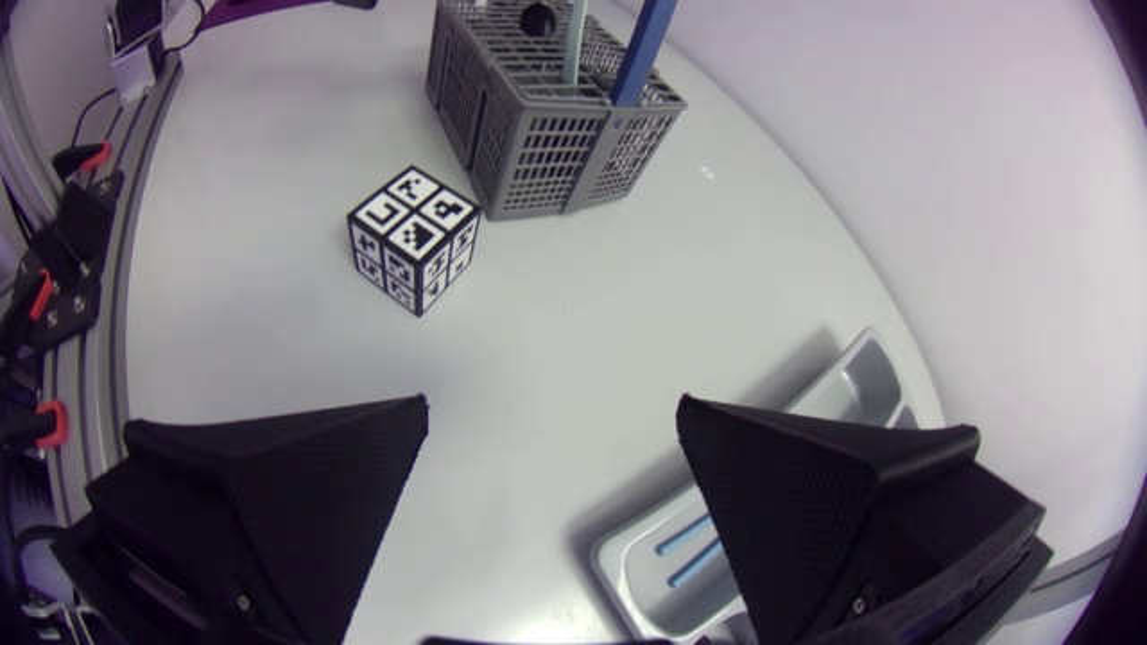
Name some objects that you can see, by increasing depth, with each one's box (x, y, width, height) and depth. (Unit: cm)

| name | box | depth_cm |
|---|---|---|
| blue stick | [611, 0, 66, 108] | 19.7 |
| black and white cube | [348, 167, 132, 150] | 22.1 |
| gray plastic basket | [427, 0, 259, 220] | 25.5 |

